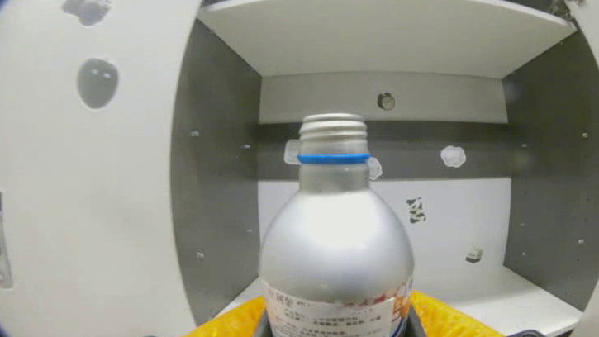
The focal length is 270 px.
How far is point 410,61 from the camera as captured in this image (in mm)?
381

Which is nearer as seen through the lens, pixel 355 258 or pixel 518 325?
pixel 355 258

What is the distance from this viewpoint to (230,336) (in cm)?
9.3

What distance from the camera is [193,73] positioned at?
263 millimetres

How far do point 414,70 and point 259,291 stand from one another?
0.52 meters

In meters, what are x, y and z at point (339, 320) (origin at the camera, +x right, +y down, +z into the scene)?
(0.011, 0.056, 0.072)

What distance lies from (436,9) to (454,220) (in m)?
0.39

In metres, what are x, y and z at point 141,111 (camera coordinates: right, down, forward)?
(-0.130, -0.052, 0.183)

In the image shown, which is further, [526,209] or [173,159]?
[526,209]

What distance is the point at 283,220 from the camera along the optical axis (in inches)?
3.72

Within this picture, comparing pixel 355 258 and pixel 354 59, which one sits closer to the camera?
pixel 355 258

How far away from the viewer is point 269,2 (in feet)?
0.79

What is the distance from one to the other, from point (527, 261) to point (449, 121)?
32.2 cm

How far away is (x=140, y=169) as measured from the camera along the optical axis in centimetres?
18.8

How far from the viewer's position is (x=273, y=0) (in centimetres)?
23.7

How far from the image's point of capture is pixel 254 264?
434 mm

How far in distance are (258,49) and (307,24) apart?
100 mm
